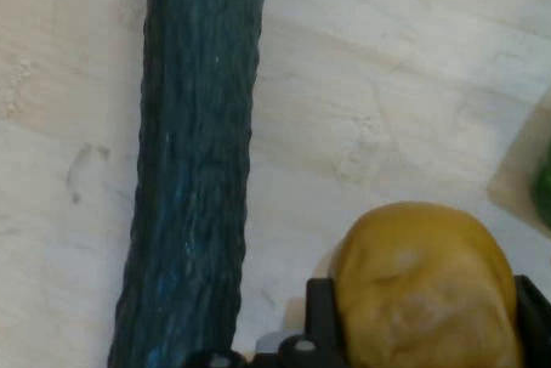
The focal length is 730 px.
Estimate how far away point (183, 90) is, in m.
0.221
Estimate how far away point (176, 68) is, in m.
0.223
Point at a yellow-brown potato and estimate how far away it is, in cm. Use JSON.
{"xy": [429, 306], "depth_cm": 15.8}
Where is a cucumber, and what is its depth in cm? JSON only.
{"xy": [192, 177], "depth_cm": 21.5}
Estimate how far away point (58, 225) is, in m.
0.248
